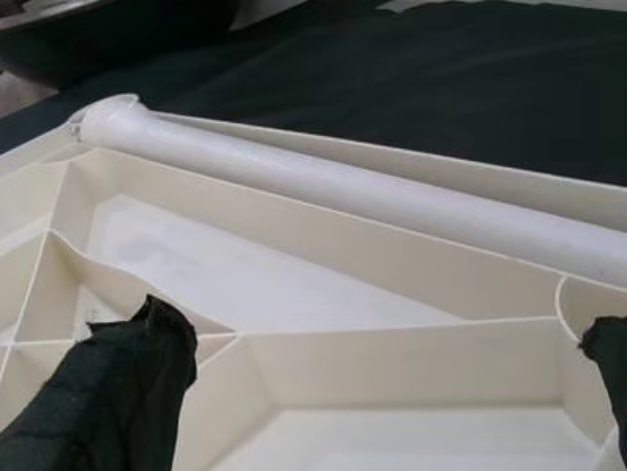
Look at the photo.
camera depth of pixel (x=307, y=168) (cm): 31
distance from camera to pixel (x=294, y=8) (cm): 78
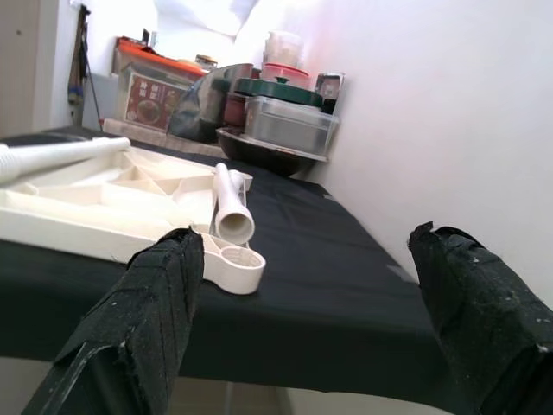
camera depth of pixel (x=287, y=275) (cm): 47
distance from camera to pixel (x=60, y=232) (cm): 36
